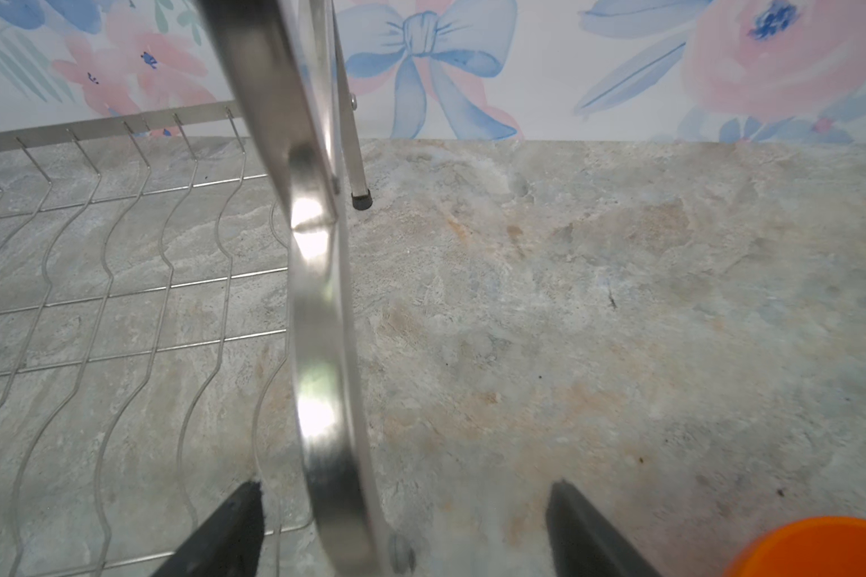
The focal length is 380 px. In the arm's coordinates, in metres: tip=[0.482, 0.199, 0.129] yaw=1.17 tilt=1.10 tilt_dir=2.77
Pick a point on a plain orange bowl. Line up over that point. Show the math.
Plain orange bowl: at (833, 569)
Going straight down, the gripper lands at: (422, 545)
Gap right in the image ~ 0.151 m
Gap up in the image ~ -0.009 m
Image right, in the arm's axes = (cos(yaw), sin(yaw)) = (cos(1.17), sin(1.17)) = (0.390, 0.921)
Image up, in the arm's axes = (-sin(yaw), cos(yaw)) = (-0.921, 0.390)
Move = gap right * image right + gap up * image up = 0.151 * (0.390, 0.921) + (-0.009) * (-0.921, 0.390) = (0.067, 0.136) m
Target = tip + move = (0.482, 0.199) + (0.067, 0.136) = (0.549, 0.335) m
Distance to move = sqrt(0.067**2 + 0.136**2) = 0.152 m
Lined up before the move (within 0.02 m)? 0.152 >= 0.02, so no
